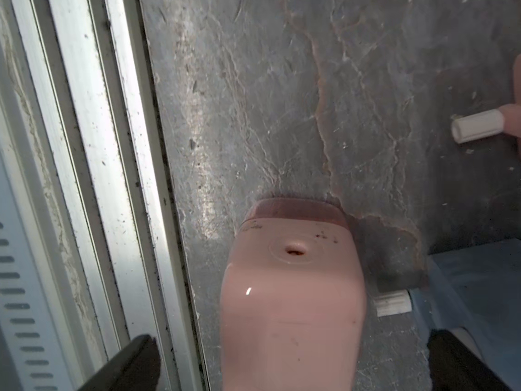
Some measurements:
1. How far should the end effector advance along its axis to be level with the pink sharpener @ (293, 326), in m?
0.012 metres.
